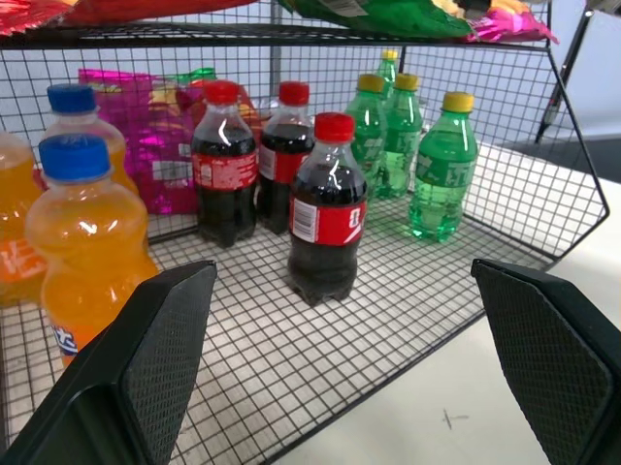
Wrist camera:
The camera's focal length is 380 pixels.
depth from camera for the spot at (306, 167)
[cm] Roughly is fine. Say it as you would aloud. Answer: twenty-eight centimetres
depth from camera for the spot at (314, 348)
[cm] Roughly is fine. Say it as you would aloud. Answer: twenty-eight centimetres
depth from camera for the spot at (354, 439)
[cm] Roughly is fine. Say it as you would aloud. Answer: twenty-two centimetres
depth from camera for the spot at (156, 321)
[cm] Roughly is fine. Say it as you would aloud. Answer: seven centimetres
